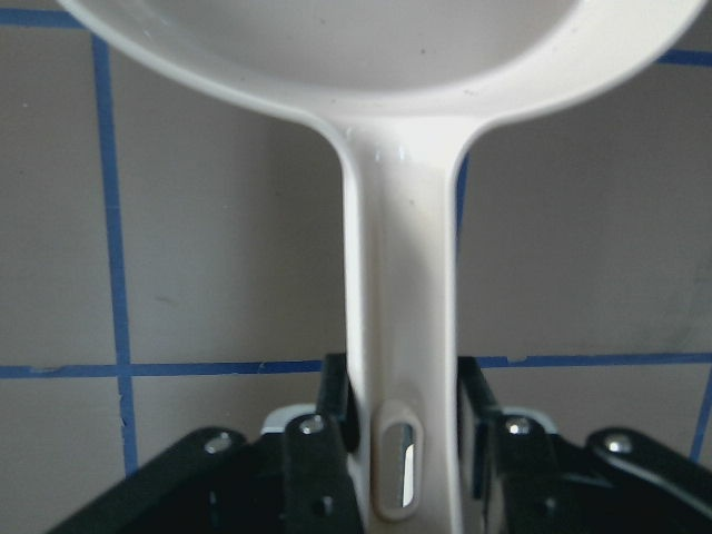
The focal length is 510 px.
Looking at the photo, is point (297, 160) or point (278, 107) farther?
point (297, 160)

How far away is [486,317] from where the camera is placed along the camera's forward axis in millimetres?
394

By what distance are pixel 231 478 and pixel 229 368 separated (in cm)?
28.5

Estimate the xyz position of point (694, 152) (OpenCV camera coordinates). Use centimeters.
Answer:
(25.5, -8.6, 39.1)

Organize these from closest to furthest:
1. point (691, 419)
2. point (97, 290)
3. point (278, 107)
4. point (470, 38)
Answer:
point (278, 107), point (470, 38), point (97, 290), point (691, 419)

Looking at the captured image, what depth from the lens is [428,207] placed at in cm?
14.3

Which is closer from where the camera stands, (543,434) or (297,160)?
(543,434)

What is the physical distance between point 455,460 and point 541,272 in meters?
0.282

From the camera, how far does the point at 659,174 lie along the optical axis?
39.1 centimetres

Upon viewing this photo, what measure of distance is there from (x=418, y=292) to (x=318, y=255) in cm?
23.0

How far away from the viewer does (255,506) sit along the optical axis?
0.104m

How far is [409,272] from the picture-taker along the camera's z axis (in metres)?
0.143

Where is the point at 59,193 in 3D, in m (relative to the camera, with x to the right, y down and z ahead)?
(-0.197, -0.047, 0.335)

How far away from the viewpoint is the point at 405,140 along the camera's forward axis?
0.484 feet

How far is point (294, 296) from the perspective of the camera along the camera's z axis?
37.1cm

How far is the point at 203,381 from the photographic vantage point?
375 mm

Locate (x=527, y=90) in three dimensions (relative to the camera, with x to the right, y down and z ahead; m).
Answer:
(0.060, -0.062, 0.183)

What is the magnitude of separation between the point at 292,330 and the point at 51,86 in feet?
0.725

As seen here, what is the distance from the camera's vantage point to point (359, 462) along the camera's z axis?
0.138 m

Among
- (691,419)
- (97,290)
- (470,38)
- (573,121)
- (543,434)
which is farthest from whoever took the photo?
(691,419)

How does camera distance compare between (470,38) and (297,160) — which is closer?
(470,38)

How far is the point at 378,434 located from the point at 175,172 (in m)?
0.260
